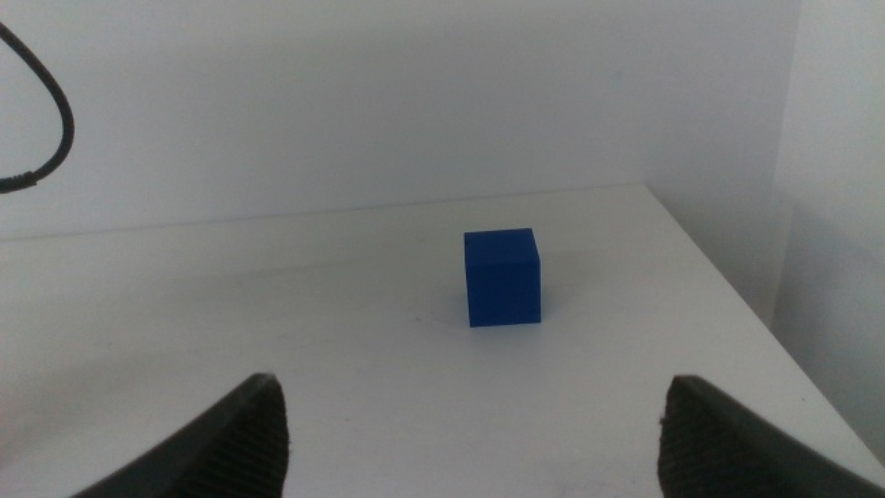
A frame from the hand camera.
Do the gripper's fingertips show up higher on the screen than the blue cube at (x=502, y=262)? No.
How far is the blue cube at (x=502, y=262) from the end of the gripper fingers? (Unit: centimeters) 31.1 cm.
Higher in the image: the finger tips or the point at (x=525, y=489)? The finger tips.
